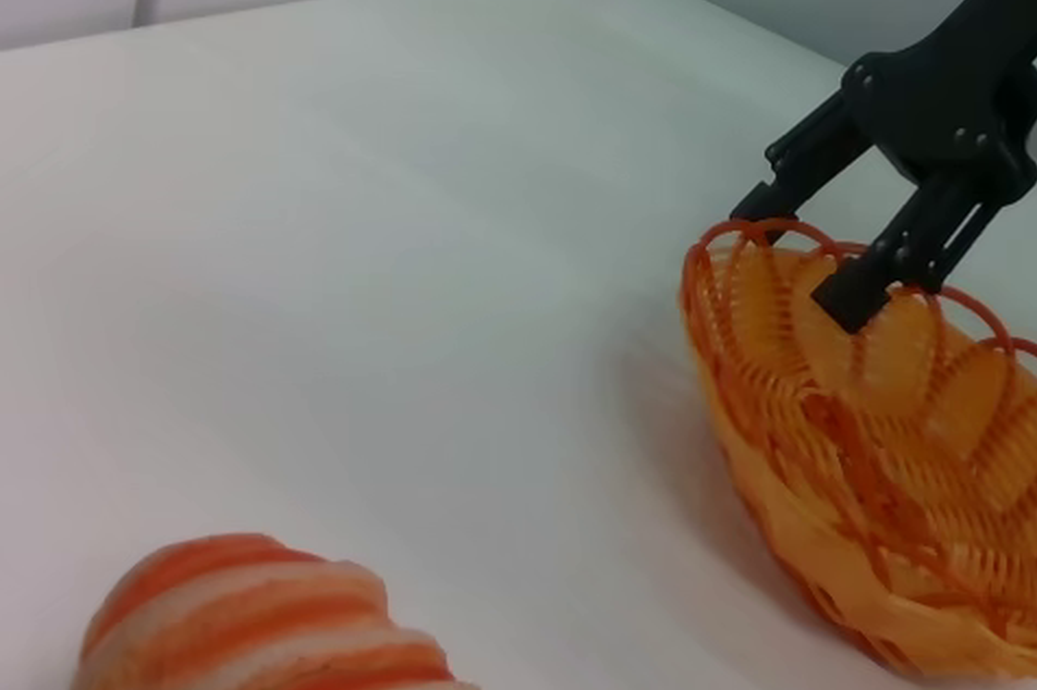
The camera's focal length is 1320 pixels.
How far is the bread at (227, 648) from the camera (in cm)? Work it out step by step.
True span ≈ 6.0 cm
Endpoints: (81, 648), (441, 648)
Span in the image = 441 − 81 = 360 px
Depth = focal length × true span / span in the image = 1320 × 6.0 / 360 = 22.0 cm
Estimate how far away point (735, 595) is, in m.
0.34
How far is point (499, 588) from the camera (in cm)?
31.0
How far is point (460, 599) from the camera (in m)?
0.30
